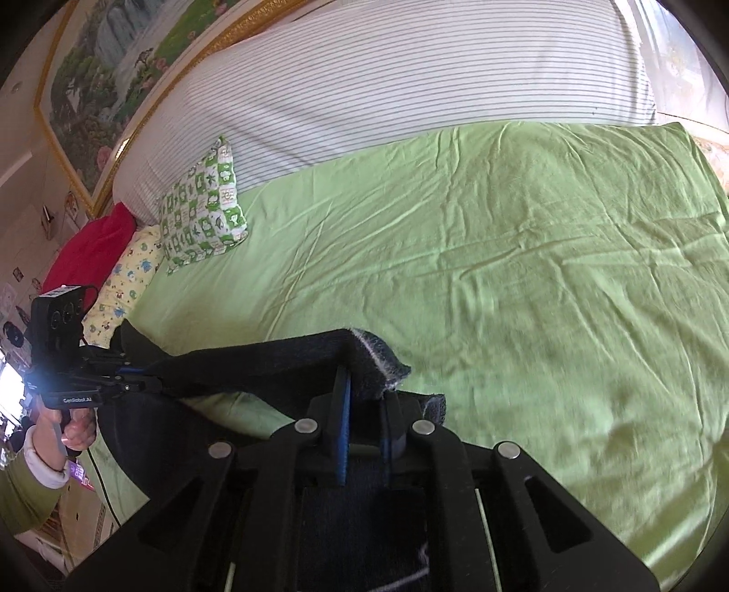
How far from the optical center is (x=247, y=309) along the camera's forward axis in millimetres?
390

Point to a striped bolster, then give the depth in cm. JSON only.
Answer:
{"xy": [387, 91], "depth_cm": 35.5}

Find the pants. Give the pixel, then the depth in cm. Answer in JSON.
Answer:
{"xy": [283, 360], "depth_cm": 12.8}

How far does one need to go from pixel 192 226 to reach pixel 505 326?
60.4 cm

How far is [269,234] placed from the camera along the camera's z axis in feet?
1.555

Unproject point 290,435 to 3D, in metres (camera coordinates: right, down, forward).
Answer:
(-0.022, 0.041, 0.076)

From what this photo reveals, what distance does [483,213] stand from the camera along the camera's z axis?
0.865 ft

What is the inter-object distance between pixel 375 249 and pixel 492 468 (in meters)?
0.267

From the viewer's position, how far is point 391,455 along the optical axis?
0.230 ft

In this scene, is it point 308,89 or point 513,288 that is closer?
point 513,288

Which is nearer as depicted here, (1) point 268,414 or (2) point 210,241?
(1) point 268,414

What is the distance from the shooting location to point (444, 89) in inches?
12.99

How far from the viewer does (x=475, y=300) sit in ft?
0.669

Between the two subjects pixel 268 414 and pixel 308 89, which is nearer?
pixel 268 414

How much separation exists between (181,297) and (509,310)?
58.9 cm

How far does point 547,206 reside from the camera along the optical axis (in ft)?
0.730

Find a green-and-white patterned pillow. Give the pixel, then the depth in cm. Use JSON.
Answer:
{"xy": [203, 205], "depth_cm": 49.2}

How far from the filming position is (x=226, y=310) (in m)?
0.403

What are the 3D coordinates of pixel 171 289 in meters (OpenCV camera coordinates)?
(-0.458, -0.025, 0.565)

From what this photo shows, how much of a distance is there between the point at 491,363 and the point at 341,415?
122 millimetres

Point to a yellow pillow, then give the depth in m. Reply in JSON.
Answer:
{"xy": [128, 278], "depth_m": 0.609}
